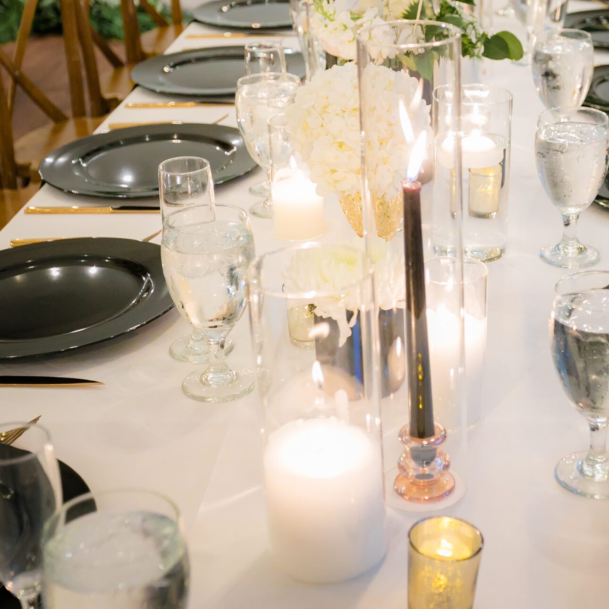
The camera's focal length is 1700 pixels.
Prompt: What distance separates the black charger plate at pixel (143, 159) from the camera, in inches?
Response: 88.8

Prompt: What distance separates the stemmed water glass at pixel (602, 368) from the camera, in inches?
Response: 54.1

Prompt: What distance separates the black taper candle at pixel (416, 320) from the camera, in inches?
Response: 52.4

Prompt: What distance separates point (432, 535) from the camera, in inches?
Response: 51.1

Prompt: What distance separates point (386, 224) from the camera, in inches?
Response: 61.3

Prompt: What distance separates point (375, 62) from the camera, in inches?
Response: 57.5

